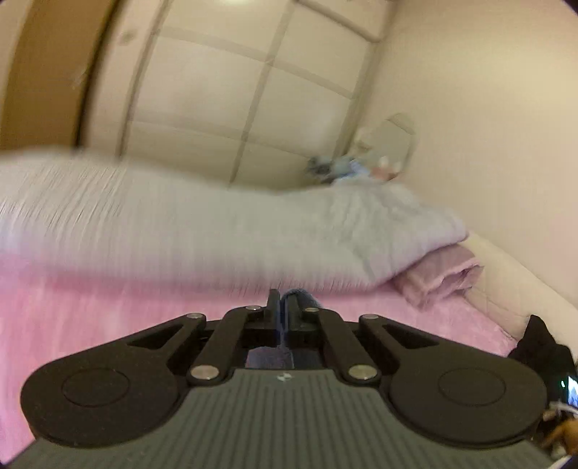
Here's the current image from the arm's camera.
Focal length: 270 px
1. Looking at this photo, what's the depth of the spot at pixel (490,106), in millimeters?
1079
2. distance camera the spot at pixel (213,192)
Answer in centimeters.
84.6
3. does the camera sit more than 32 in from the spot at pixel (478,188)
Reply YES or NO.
YES
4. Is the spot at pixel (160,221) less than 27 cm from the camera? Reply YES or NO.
NO
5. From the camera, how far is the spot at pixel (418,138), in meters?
1.536
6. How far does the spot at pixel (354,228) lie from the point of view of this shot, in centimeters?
89.4
